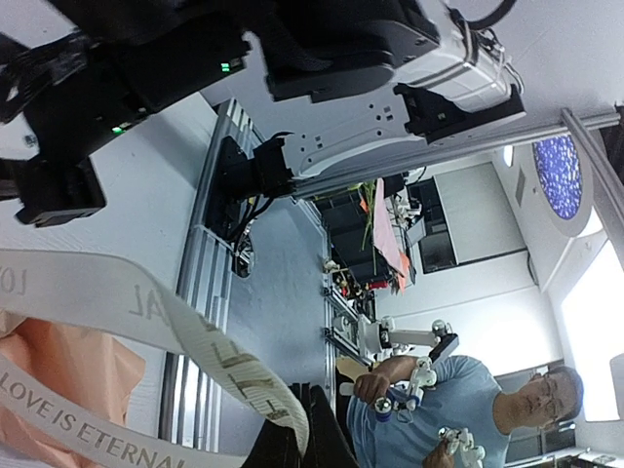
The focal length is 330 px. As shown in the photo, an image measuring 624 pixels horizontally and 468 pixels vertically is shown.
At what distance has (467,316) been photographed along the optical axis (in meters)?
4.269

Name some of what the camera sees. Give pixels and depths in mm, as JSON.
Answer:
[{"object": "person", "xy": [458, 410], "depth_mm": 798}]

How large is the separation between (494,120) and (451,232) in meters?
5.398

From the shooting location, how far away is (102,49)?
102 mm

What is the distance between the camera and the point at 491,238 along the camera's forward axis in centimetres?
471.3

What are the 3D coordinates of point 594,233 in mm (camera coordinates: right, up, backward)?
(2785, -53, -2339)

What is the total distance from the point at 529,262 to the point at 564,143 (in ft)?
8.318

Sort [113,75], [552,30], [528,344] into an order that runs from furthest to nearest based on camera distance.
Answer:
[528,344] > [552,30] > [113,75]

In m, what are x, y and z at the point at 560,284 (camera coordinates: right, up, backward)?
(3.267, -0.716, -3.325)

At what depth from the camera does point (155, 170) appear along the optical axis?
0.422 m

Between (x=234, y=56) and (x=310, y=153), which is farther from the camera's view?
(x=310, y=153)

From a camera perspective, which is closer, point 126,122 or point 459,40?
point 126,122

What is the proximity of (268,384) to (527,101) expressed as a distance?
77.9cm

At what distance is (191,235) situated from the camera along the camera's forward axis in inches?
18.27

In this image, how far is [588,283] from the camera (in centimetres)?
254.6

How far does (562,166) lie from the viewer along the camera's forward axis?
2.395 m

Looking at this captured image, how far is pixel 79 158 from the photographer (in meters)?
0.134

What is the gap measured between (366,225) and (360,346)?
41.8 cm
